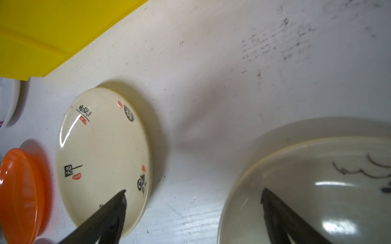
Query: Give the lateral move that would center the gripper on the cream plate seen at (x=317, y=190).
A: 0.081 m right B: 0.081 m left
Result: A
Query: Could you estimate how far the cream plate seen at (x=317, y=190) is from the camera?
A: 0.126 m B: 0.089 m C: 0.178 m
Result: B
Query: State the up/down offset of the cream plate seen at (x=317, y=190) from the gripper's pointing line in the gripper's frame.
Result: 0.009 m up
